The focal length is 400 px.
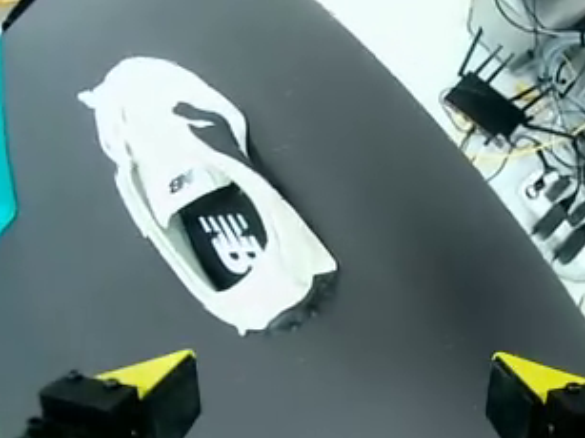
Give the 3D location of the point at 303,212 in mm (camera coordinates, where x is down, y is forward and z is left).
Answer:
(-5, 324, -9)

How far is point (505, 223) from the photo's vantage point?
0.287m

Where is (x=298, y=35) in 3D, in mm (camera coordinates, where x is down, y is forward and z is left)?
(-180, 366, -2)

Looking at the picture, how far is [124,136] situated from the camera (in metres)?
0.286

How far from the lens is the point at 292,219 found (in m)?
0.274

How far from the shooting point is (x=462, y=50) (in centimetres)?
108.2

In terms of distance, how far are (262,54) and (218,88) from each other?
0.054 m

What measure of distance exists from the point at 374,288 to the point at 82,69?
1.400 feet

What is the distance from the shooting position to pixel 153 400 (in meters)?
0.082

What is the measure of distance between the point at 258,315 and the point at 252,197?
0.073 metres

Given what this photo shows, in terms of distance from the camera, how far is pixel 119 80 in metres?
0.335

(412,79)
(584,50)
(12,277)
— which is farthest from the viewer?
(412,79)

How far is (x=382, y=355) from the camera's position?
0.939ft

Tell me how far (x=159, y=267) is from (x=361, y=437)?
222 mm

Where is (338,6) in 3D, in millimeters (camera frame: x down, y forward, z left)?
(-746, 1263, -144)

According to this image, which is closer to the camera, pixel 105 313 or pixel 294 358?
pixel 294 358

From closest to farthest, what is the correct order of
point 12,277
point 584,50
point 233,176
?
1. point 233,176
2. point 12,277
3. point 584,50

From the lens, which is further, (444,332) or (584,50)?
(584,50)

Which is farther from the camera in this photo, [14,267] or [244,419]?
[14,267]

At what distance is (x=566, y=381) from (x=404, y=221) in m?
0.235

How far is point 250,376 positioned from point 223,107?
0.761 feet

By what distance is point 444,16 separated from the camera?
1170 millimetres

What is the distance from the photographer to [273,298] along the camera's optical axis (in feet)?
0.766
